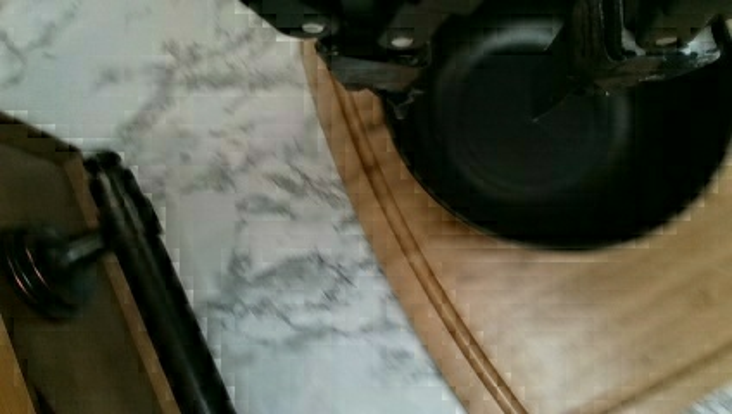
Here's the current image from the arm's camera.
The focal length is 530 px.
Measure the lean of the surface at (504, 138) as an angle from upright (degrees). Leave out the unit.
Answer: 87
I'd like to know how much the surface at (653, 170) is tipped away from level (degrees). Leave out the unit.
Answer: 62
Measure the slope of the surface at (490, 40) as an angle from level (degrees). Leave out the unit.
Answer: 26
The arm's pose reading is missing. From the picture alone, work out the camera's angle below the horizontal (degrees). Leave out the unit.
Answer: 78
